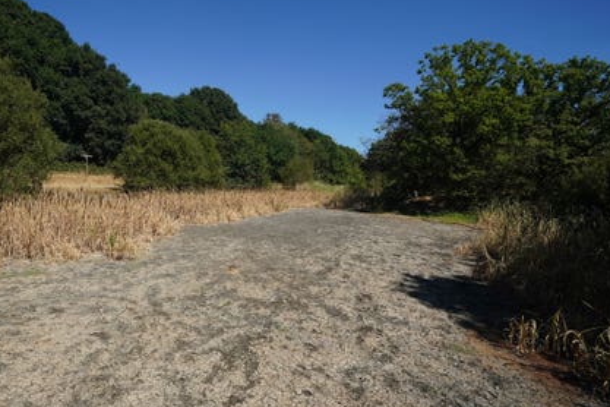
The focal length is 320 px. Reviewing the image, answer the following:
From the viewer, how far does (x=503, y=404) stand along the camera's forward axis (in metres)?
2.47

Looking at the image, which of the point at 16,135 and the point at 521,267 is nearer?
the point at 521,267

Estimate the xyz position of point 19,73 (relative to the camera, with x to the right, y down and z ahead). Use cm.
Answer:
(-3576, -1624, 3437)

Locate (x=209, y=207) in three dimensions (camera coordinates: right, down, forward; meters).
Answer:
(-3.81, 0.17, 11.86)

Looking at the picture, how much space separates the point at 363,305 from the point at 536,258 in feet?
10.4

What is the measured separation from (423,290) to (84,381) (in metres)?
4.34

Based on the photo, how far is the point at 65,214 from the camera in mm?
5918

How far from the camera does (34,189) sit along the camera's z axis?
30.6ft

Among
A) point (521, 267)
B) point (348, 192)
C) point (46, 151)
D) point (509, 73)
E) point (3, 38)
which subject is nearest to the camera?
point (521, 267)

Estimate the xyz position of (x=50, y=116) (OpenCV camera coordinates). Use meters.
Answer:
(-32.43, -11.07, 35.38)

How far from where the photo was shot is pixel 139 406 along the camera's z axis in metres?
1.86

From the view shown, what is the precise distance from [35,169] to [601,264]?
1413 centimetres

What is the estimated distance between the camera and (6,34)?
34970mm

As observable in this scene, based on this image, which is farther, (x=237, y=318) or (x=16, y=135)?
(x=16, y=135)

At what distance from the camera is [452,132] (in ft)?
58.3

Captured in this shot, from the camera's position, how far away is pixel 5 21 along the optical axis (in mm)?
36954

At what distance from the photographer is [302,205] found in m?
20.4

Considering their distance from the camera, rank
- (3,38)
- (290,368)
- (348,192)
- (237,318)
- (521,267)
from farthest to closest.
1. (3,38)
2. (348,192)
3. (521,267)
4. (237,318)
5. (290,368)

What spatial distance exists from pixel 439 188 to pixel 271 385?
55.2 feet

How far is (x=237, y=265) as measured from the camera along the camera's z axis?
17.8 ft

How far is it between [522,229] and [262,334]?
20.4 ft

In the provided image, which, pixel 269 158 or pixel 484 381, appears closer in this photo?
pixel 484 381

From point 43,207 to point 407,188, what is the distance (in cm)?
1707
